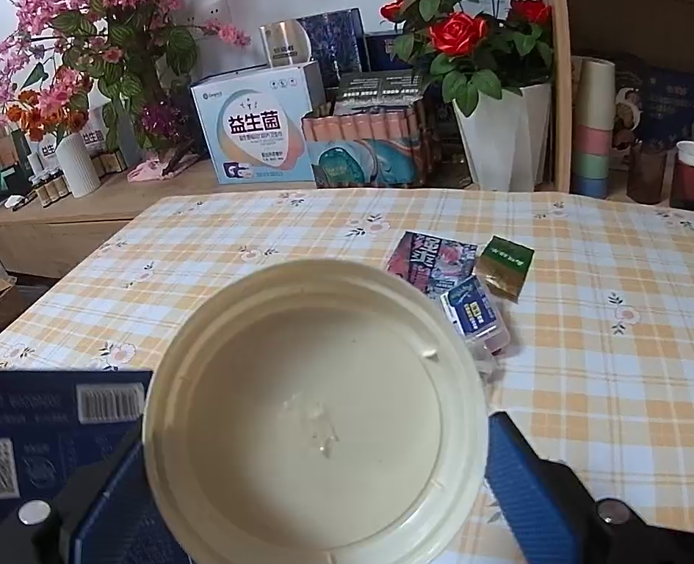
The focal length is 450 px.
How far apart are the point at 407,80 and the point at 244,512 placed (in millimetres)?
846

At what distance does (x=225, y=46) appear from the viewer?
1086mm

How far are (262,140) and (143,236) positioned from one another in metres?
0.311

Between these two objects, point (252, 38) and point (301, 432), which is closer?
point (301, 432)

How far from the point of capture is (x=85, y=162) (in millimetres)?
1190

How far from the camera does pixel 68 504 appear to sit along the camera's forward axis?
6.9 cm

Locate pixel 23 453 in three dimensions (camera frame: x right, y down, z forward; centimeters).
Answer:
(-14.4, 7.5, 15.3)

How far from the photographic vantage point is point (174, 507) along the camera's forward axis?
0.313ft

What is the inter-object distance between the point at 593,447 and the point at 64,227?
53.28 inches

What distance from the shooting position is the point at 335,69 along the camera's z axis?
0.862 metres

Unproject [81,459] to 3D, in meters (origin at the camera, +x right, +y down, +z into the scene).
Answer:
(-0.123, 0.082, 0.172)

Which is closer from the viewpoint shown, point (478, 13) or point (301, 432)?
point (301, 432)

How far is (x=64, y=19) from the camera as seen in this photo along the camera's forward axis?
32.30 inches

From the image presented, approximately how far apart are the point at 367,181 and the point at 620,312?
48.2 centimetres

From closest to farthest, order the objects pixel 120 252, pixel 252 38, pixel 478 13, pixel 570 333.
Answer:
pixel 570 333
pixel 478 13
pixel 120 252
pixel 252 38

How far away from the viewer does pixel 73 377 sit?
18.5 centimetres

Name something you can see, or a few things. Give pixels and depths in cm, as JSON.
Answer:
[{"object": "carton", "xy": [31, 440], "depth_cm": 15.8}, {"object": "cream round lid", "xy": [318, 418], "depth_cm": 11.5}, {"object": "checked table", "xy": [692, 345], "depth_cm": 35.2}, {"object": "pink blossom arrangement", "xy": [105, 15], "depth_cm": 88.8}]

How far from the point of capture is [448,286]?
45.8 centimetres
